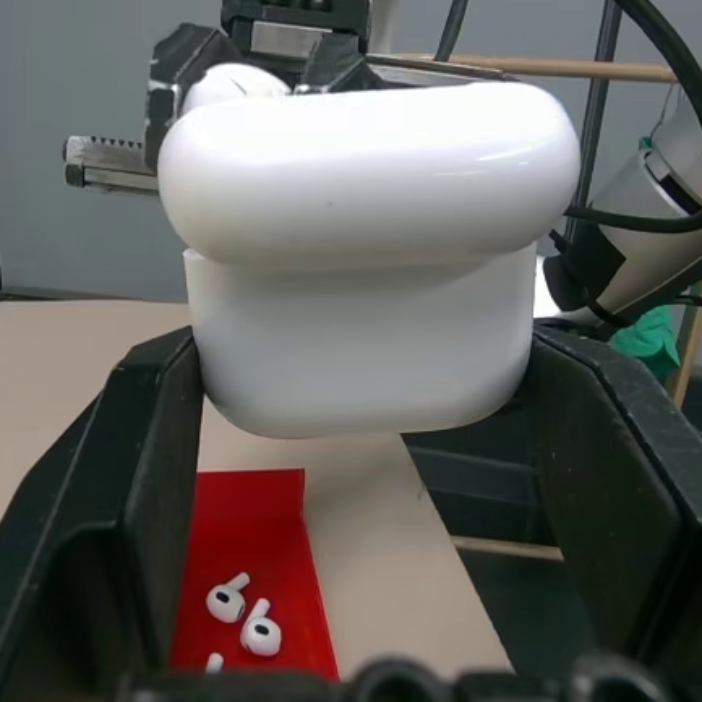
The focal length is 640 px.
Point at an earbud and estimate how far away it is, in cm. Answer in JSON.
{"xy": [224, 600], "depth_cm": 29.3}
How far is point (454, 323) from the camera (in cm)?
8.9
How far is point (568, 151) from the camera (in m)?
0.074
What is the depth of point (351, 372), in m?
0.091
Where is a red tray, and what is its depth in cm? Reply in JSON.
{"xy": [268, 543], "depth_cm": 33.5}
